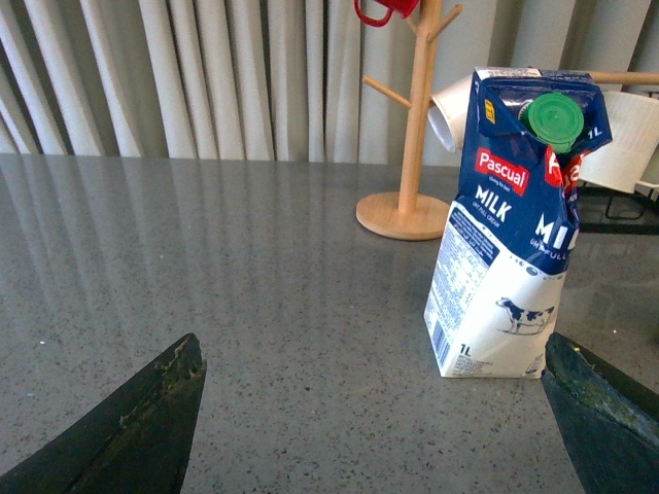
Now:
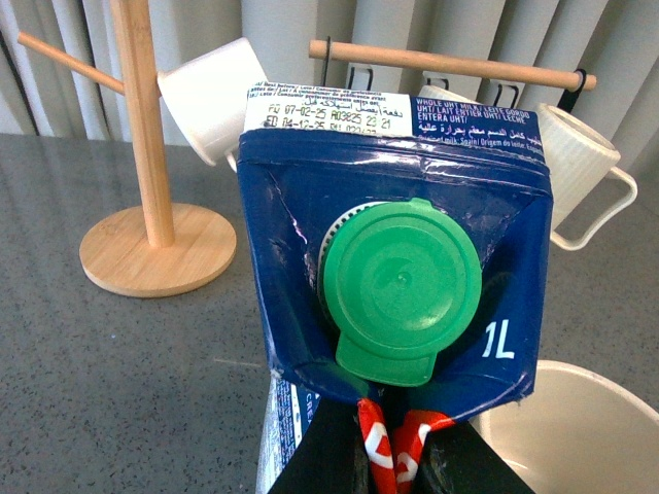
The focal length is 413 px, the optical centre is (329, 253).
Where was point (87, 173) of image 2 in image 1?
[324, 180]
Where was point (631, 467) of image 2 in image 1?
out of view
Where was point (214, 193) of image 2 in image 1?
hidden
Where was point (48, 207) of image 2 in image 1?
[315, 198]
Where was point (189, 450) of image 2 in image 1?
hidden
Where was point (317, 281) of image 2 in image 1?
moved
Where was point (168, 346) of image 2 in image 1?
hidden
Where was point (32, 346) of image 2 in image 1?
[361, 260]
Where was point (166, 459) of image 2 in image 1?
hidden
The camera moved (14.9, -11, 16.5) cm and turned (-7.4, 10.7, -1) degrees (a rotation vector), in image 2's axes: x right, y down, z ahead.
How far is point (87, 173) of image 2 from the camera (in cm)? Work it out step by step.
Match in image 1: (324, 180)
Lens distortion: small
Without the rotation = (324, 180) rotated by (7.4, -10.7, 1) degrees = (246, 120)
Disparity in x = 246 - 87 = 159 px
Pixels from centre = 246 - 329 = -83 px
Depth = (focal length * move right - pixels from centre * move ahead) / disparity = (413 * 14.9 - (-83) * 16.5) / 159 = (6153.7 - (-1369.5)) / 159 = 7523.2 / 159 = 47.3 cm
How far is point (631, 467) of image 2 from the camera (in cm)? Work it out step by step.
Match in image 1: out of view, so can't triangulate
Depth by eye ~ 18.8 cm
